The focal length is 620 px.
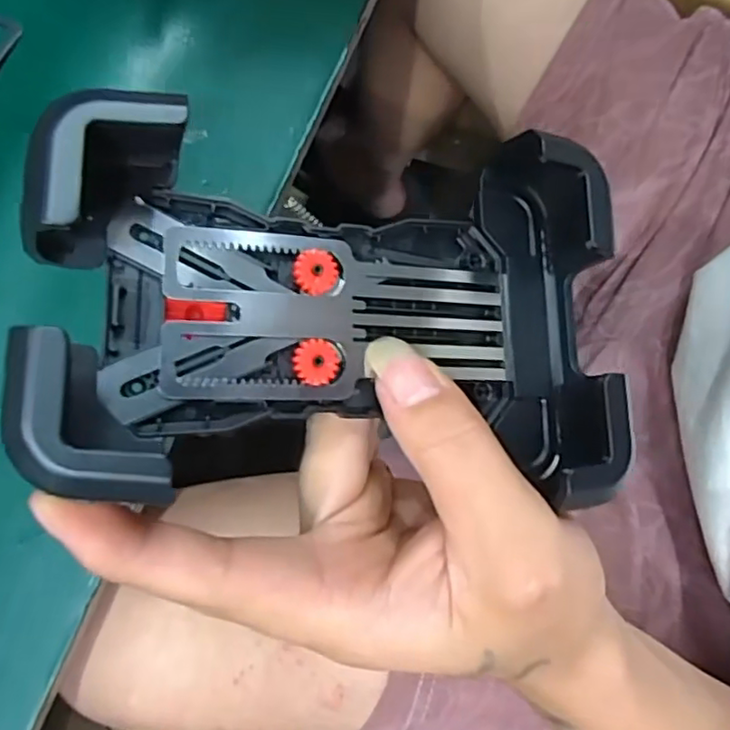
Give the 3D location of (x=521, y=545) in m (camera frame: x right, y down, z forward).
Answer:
(0.035, 0.040, 0.148)

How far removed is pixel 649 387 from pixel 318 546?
11.98 inches

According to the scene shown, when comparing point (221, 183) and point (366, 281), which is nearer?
point (366, 281)

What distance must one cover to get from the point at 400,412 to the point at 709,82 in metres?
0.341

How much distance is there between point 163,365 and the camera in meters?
0.146

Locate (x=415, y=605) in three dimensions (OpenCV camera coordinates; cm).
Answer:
(1.1, 5.6, 15.2)

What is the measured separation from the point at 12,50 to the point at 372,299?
0.688ft

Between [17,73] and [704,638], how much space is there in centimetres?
42.2

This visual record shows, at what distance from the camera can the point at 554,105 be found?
38.4cm

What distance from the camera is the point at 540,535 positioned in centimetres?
15.0

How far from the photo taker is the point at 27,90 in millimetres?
248

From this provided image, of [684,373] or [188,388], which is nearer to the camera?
[188,388]

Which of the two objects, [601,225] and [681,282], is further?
[681,282]

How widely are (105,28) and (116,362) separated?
7.66 inches

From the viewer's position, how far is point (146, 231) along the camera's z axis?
0.150 metres

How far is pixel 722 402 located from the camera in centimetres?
31.2

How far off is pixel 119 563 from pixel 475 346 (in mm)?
107

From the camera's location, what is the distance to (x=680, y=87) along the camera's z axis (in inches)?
14.58

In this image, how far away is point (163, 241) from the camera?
150mm

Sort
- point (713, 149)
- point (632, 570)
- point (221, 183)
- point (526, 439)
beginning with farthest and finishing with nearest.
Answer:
point (713, 149) > point (632, 570) > point (221, 183) > point (526, 439)

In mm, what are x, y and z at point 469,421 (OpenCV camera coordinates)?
(25, 13, 156)

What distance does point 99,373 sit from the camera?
141 mm

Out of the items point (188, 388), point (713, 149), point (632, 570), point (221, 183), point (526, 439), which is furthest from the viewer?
point (713, 149)
